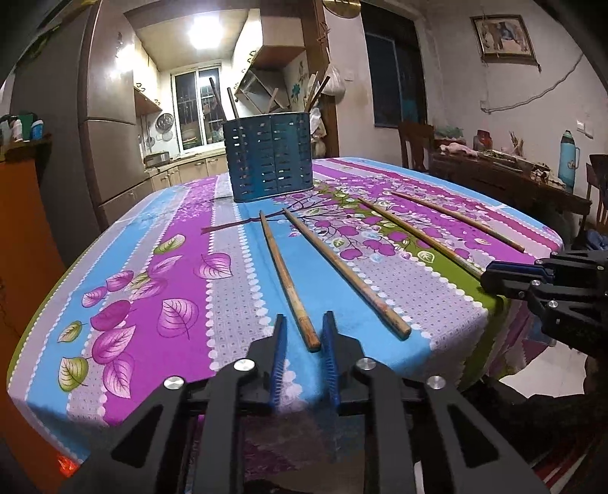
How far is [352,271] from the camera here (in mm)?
172

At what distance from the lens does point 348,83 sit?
4.432ft

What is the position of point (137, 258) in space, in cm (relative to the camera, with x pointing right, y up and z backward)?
(-20.4, 0.1, -23.6)

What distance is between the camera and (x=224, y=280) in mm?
184

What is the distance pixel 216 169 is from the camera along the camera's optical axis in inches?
111.73

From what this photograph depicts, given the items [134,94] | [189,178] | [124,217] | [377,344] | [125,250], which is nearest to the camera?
[377,344]

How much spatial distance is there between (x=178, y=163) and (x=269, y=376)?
3225mm

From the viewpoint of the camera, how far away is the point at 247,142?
0.329 m

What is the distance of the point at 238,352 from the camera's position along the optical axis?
121mm

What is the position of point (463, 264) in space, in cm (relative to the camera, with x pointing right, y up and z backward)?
(14.1, -0.5, -17.1)

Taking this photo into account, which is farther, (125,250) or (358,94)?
(358,94)

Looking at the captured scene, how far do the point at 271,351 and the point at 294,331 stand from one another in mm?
47

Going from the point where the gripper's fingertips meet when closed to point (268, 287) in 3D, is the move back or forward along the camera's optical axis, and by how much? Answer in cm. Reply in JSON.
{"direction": "forward", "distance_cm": 4.2}

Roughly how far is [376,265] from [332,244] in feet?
0.171

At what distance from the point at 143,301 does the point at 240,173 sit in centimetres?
26.2

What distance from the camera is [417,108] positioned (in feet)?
5.885

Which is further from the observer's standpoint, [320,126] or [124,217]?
[320,126]

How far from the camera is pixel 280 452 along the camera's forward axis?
3.90 inches

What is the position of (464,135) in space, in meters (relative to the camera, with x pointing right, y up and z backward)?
(1.576, 1.209, -1.638)

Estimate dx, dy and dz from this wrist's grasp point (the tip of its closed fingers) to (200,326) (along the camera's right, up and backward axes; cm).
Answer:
(-6.8, -1.0, -0.8)

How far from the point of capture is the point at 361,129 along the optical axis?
5.142ft

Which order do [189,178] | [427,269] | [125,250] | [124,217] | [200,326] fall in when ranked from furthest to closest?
1. [189,178]
2. [124,217]
3. [125,250]
4. [427,269]
5. [200,326]

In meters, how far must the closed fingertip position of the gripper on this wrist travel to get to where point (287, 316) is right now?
0.017

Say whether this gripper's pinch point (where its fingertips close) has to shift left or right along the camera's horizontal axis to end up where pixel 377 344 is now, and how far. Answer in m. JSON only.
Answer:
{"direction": "right", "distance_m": 0.041}

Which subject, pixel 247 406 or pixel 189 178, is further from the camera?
pixel 189 178

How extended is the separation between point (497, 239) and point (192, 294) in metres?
0.324

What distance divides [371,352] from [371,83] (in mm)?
2064
